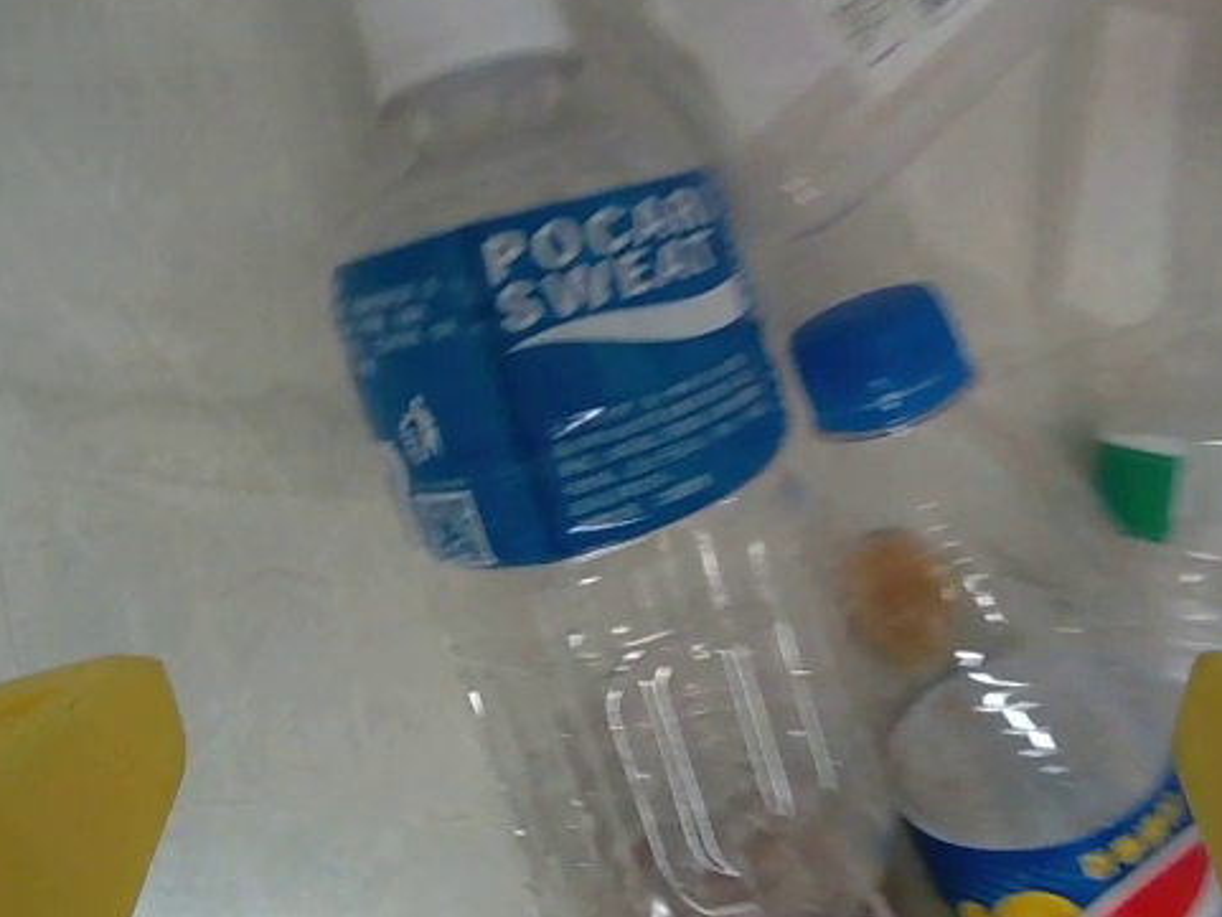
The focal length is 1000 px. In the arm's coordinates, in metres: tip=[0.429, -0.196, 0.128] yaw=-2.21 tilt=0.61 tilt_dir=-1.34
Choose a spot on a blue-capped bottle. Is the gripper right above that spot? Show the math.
Blue-capped bottle: pixel (882, 359)
Going straight down, the gripper lands at: (531, 589)
Gap right in the picture ≈ 0.064 m
Gap up in the picture ≈ 0.030 m
Picture right, in the arm's axes = (cos(yaw), sin(yaw)) = (cos(-2.21), sin(-2.21)) = (-0.597, -0.803)
Picture up, in the arm's axes = (-sin(yaw), cos(yaw)) = (0.803, -0.597)
Move = gap right × picture right + gap up × picture up = 0.064 × (-0.597, -0.803) + 0.030 × (0.803, -0.597) = (-0.014, -0.069) m
Target = tip + move = (0.429, -0.196) + (-0.014, -0.069) = (0.415, -0.265) m
Distance to move = √((-0.014)² + (-0.069)²) = 0.070 m
Lined up (within 0.02 m)? 0.070 ≥ 0.02, so no
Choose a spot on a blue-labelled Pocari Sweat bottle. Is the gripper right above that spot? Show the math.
Blue-labelled Pocari Sweat bottle: pixel (570, 405)
Going straight down, the gripper lands at: (531, 589)
Gap right in the picture ≈ 0.003 m
Gap up in the picture ≈ 0.026 m
Picture right, in the arm's axes = (cos(yaw), sin(yaw)) = (cos(-2.21), sin(-2.21)) = (-0.597, -0.803)
Picture up, in the arm's axes = (-sin(yaw), cos(yaw)) = (0.803, -0.597)
Move = gap right × picture right + gap up × picture up = 0.003 × (-0.597, -0.803) + 0.026 × (0.803, -0.597) = (0.019, -0.018) m
Target = tip + move = (0.429, -0.196) + (0.019, -0.018) = (0.448, -0.214) m
Distance to move = √(0.019² + (-0.018)²) = 0.026 m
Lined up (within 0.02 m)? 0.026 ≥ 0.02, so no
